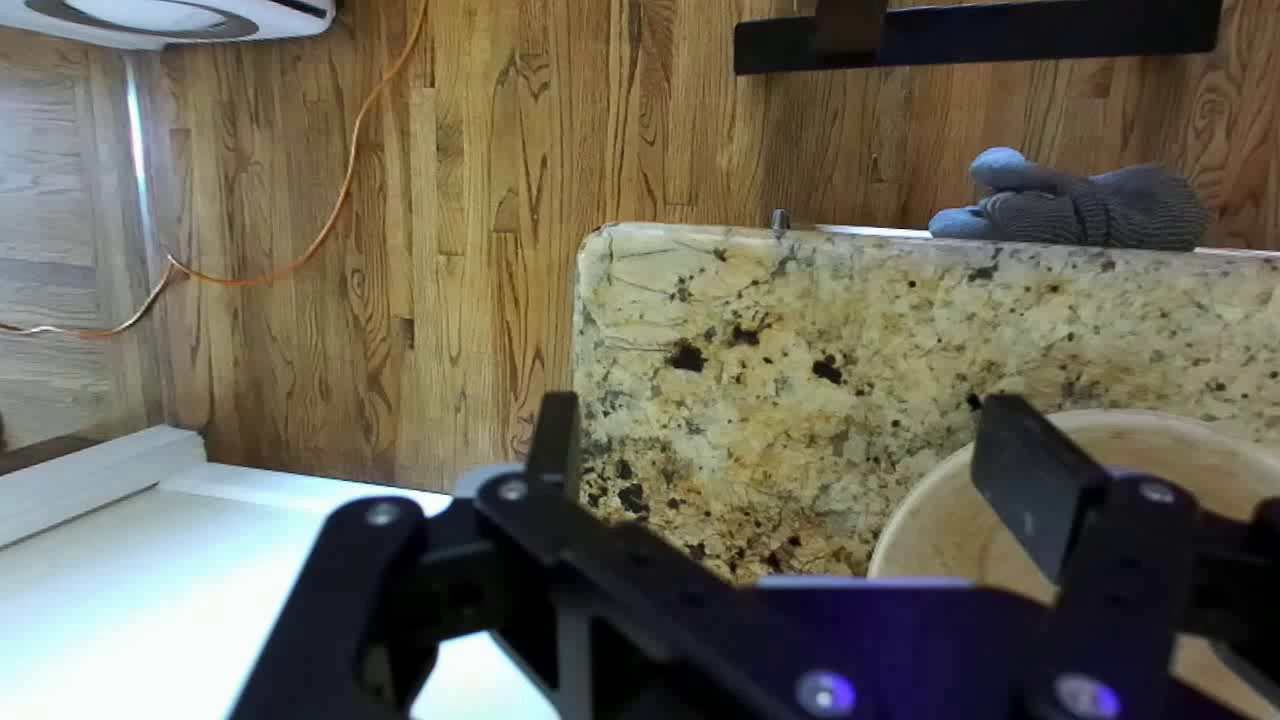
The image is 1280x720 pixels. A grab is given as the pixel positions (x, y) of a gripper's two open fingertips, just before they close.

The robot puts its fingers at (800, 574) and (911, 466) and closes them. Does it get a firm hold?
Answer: No

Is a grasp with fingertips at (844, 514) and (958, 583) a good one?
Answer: Yes

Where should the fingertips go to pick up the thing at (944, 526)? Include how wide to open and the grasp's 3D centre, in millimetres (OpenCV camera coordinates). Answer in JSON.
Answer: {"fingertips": [[858, 557], [980, 448]], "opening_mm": 85, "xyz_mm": [140, 73, 377]}

